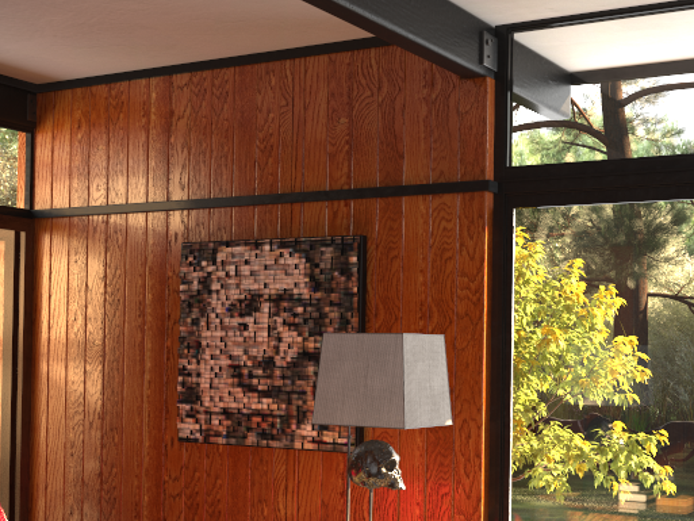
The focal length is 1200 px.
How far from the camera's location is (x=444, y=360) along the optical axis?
3.67 meters

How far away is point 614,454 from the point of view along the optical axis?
4.34 meters

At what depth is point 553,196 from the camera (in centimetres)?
453

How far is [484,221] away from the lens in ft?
15.0

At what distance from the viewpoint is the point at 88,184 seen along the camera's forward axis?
18.5 feet

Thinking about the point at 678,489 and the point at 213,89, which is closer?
the point at 678,489

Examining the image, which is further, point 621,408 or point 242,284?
point 242,284

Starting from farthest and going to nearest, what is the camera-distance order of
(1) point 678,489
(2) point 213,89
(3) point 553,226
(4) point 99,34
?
1. (2) point 213,89
2. (4) point 99,34
3. (3) point 553,226
4. (1) point 678,489

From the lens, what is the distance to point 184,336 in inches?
204

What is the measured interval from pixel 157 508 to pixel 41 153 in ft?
5.94

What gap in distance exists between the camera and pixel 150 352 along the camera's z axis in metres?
5.37

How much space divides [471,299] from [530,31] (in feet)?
3.42

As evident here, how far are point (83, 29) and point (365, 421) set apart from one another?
7.30 feet

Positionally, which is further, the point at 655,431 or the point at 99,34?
the point at 99,34

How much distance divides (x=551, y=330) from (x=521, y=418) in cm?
35

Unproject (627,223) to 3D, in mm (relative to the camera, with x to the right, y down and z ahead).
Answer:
(1015, -130, 4386)

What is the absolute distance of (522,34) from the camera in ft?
15.3

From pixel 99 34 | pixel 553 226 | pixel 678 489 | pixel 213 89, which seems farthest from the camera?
pixel 213 89

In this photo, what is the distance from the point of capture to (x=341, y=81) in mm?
4955

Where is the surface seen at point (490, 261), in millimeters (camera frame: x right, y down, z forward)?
(548, 7, 4609)

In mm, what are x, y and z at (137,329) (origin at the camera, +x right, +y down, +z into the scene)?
(-951, 313, 5416)

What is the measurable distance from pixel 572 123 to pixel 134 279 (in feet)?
6.93

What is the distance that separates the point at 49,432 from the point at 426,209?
7.26 ft
